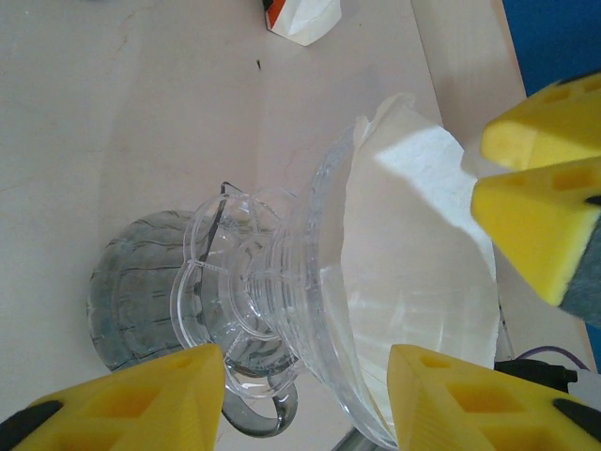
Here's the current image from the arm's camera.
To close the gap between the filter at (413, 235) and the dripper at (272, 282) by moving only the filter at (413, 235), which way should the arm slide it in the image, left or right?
left
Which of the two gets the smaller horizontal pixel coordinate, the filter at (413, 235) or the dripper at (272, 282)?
the dripper
